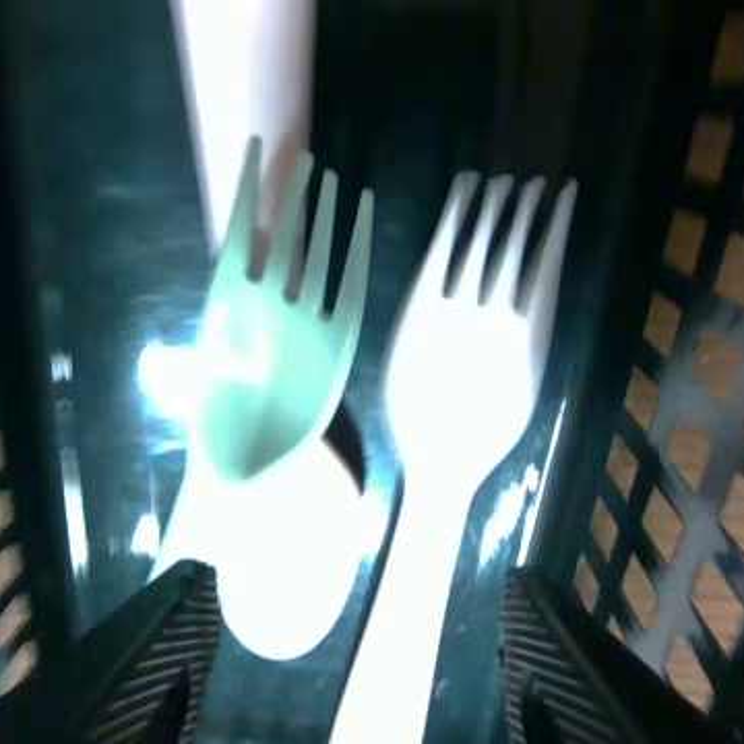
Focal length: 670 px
How should I move — left/right, up/down — so the gripper aims at the white plastic fork @ [470, 350]? I need it in metres. No need to be exact.
=> Right 0.02 meters, up 0.03 meters.
What forward advance puts the fingertips level with the white plastic fork @ [470, 350]? I need it in metres. No need to be exact.
=> 0.03 meters.
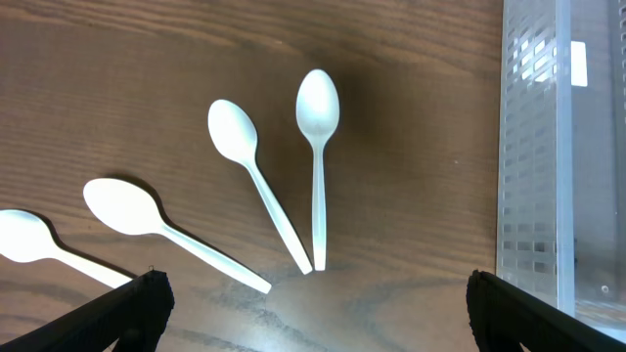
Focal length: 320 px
How should I move — left/right, up/down — so the gripper aims at the white spoon @ [318, 99]? I need it in metres. No need to be exact.
=> Right 0.00 meters, up 0.01 meters.
What forward advance puts the fingertips level with the white spoon @ [318, 99]? I need it in metres. No need to be exact.
=> 0.20 meters.
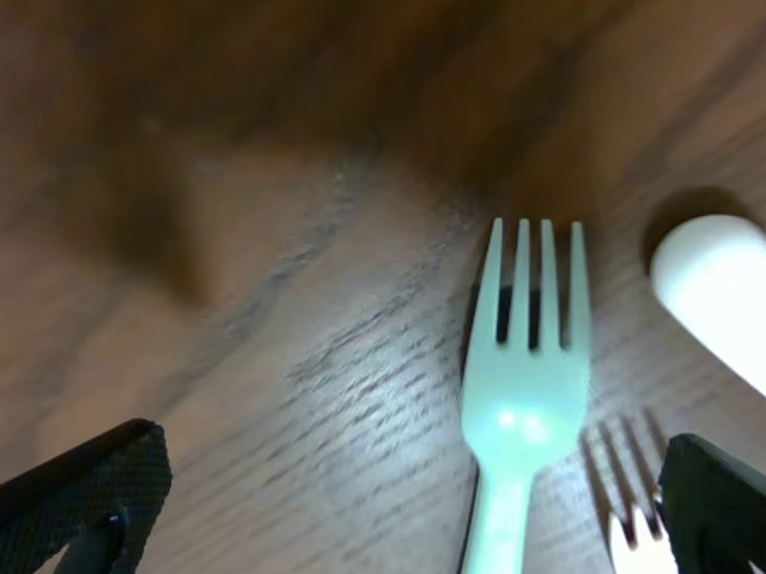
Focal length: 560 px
How should I move — left/right, up/down — so the gripper aims at the white spoon @ [732, 288]? I need it in metres. No need to be exact.
=> Right 0.06 meters, up 0.02 meters.
What forward advance puts the fingertips level with the white plastic fork @ [526, 382]? I need it in metres. No need to be exact.
=> 0.02 meters.
